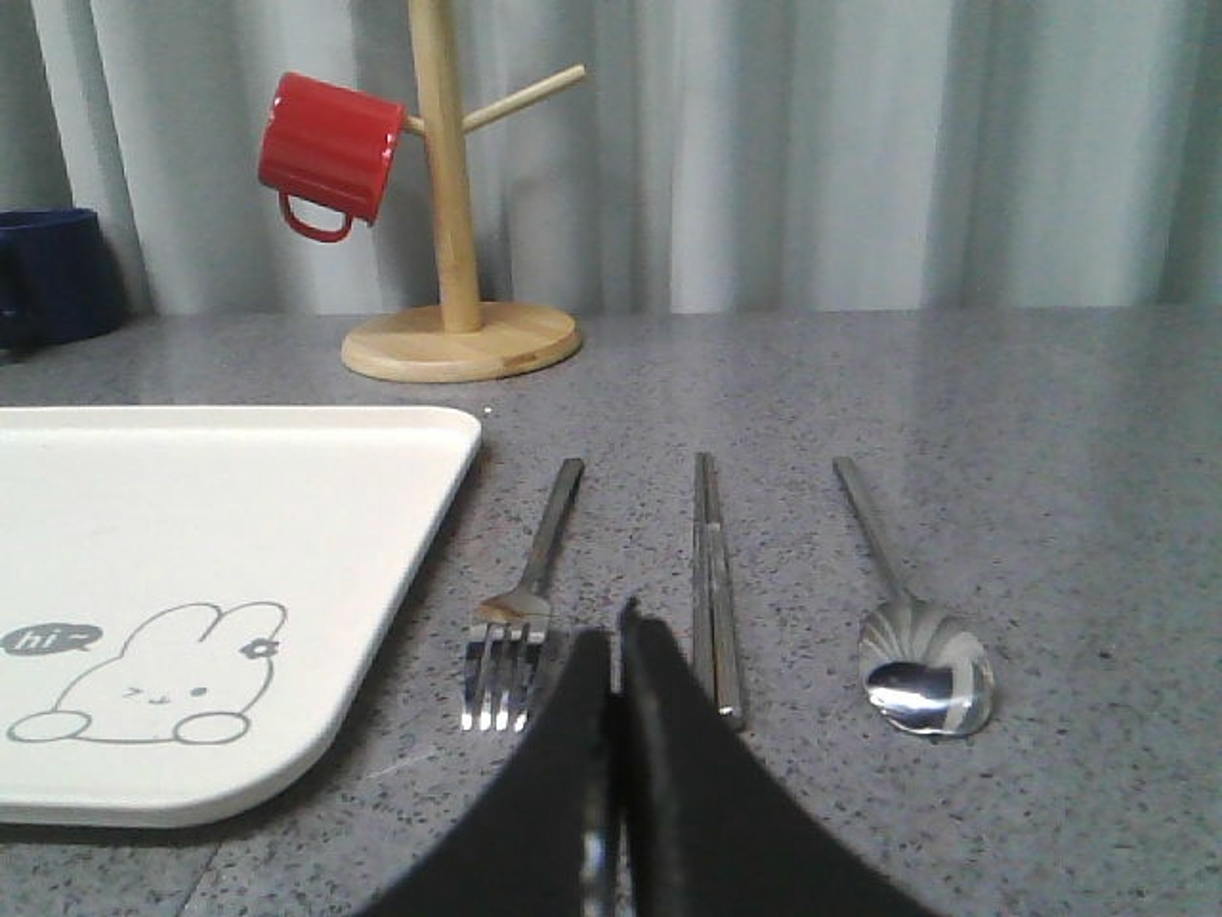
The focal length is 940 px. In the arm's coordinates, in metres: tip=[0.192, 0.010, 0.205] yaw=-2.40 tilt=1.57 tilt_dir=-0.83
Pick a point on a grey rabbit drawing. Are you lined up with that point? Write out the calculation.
Grey rabbit drawing: pixel (155, 677)
Going straight down, the gripper lands: below the picture
Offset right in the picture ~ -0.145 m
Offset up in the picture ~ 0.142 m
Picture right, in the arm's axes = (cos(yaw), sin(yaw)) = (cos(-2.40), sin(-2.40)) = (-0.737, -0.675)
Picture up, in the arm's axes = (-sin(yaw), cos(yaw)) = (0.675, -0.737)
Move = offset right * picture right + offset up * picture up = -0.145 * (-0.737, -0.675) + 0.142 * (0.675, -0.737) = (0.203, -0.007) m
New position = tip + move = (0.192, 0.010) + (0.203, -0.007) = (0.395, 0.003) m
Length of the move = sqrt(0.203**2 + (-0.007)**2) = 0.203 m
Lined up (within 0.02 m)? 0.203 >= 0.02, so no
